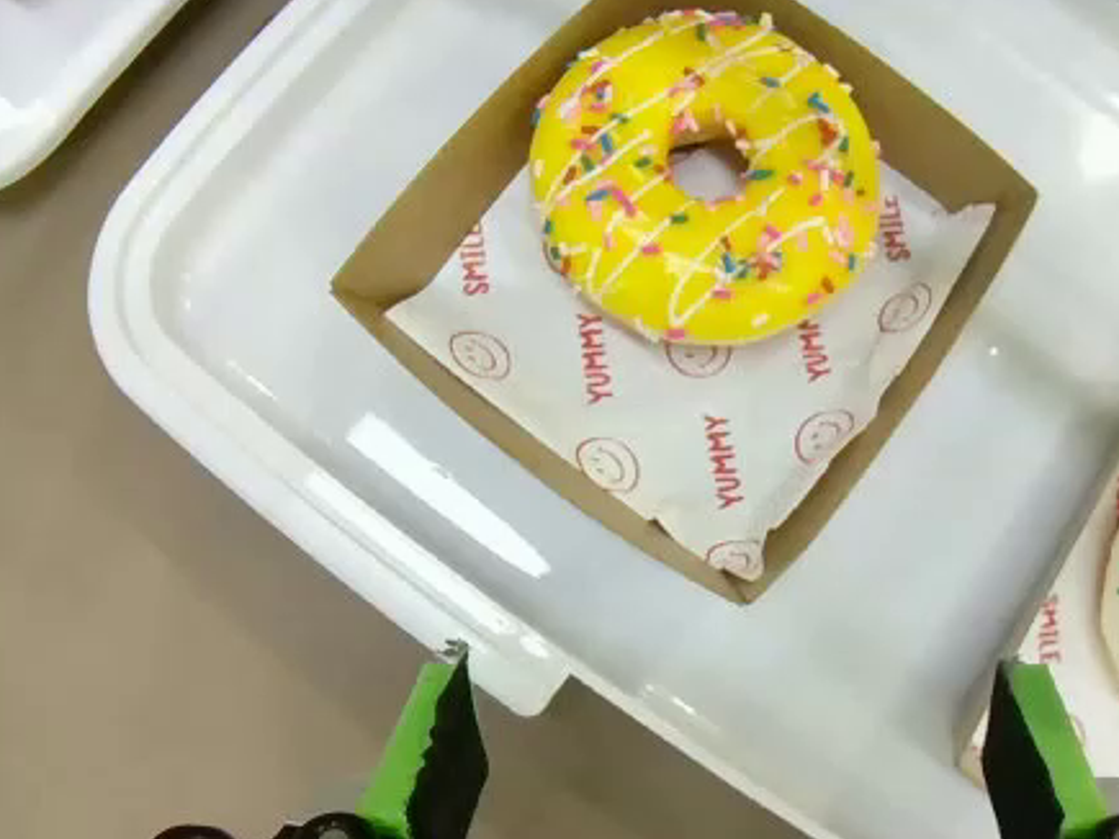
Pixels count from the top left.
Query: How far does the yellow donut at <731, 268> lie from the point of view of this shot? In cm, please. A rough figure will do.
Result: 23cm.
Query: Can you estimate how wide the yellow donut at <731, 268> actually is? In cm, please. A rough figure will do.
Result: Maybe 9cm.
